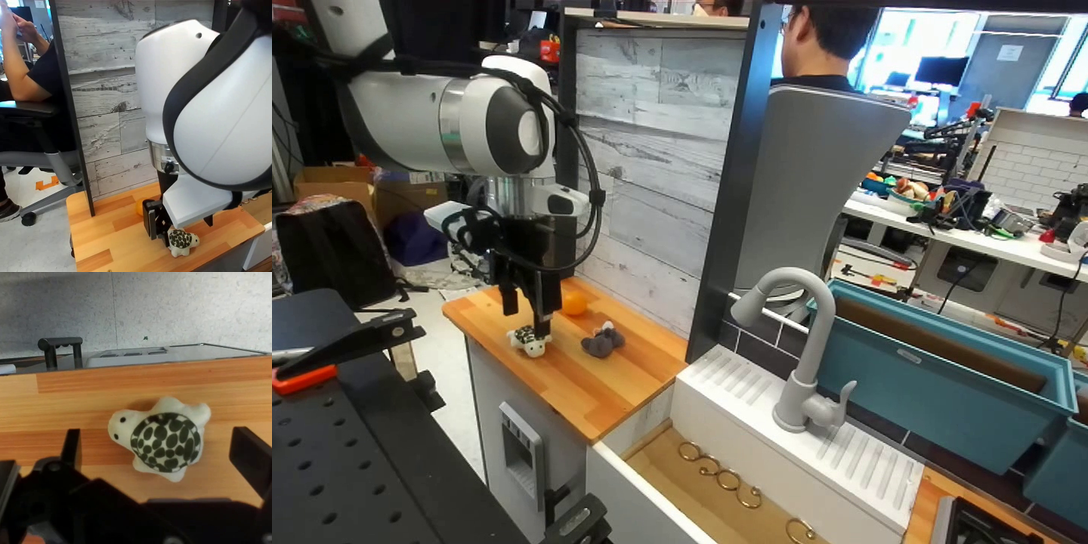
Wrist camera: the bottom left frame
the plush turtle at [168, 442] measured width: 6.8 cm
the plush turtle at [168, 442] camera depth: 17.9 cm
